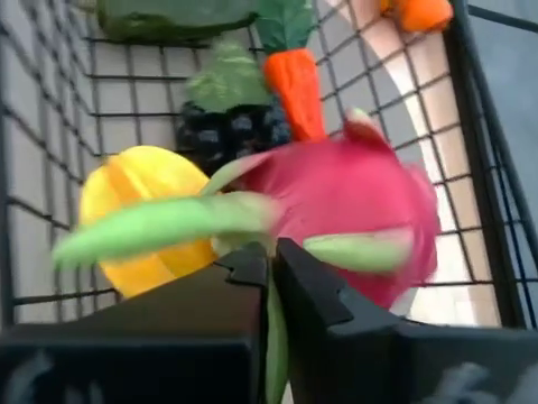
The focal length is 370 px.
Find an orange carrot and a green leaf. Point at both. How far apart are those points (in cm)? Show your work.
Orange carrot: pixel (289, 69), depth ≈ 24.6 cm
Green leaf: pixel (284, 23), depth ≈ 26.1 cm
Difference across the image ≈ 3.9 cm
Depth difference = 26.1 − 24.6 = 1.5 cm
Total distance = √(difference across the image² + depth difference²) = √(3.9² + 1.5²) = 4.2 cm
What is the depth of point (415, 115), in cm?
33.3
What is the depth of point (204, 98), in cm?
22.1
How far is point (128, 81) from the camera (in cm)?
25.0
